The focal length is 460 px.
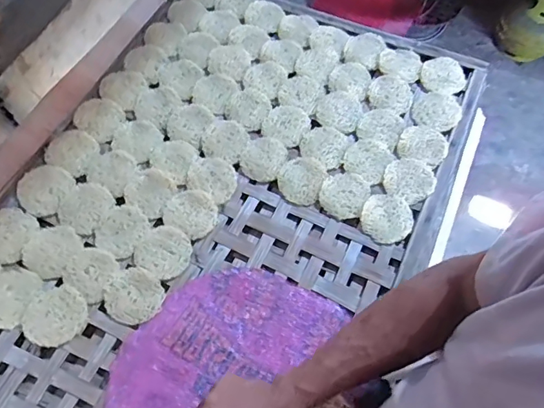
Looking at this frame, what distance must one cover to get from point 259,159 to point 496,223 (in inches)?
40.84

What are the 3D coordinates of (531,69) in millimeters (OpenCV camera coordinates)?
(934, -484, 1672)

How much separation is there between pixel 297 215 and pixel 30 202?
399 millimetres

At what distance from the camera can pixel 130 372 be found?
1.967 feet

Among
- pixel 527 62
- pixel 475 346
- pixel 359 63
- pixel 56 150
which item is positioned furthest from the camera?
pixel 527 62

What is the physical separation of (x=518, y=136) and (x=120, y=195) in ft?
4.492

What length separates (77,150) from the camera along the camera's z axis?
72.7cm

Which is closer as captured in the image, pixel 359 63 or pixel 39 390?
pixel 39 390

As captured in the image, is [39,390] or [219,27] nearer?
[39,390]

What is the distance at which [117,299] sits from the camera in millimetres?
636

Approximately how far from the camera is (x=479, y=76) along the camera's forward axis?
790 mm

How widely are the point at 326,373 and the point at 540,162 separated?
136.1 cm

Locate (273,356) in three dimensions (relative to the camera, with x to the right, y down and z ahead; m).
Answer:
(0.002, 0.200, 0.608)

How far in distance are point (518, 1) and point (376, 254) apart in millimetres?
1429

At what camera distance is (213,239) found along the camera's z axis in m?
0.688

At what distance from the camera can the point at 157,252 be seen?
66.7 centimetres

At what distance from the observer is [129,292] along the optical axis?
64.1 cm

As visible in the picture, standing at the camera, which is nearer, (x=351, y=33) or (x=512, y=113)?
(x=351, y=33)

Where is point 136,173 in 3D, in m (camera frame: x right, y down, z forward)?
(-0.210, -0.046, 0.718)

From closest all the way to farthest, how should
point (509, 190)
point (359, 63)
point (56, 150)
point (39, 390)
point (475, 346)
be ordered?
point (475, 346) → point (39, 390) → point (56, 150) → point (359, 63) → point (509, 190)

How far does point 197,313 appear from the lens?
634mm

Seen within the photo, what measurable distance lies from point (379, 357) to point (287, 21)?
24.72 inches

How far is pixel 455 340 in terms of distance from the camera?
395 millimetres
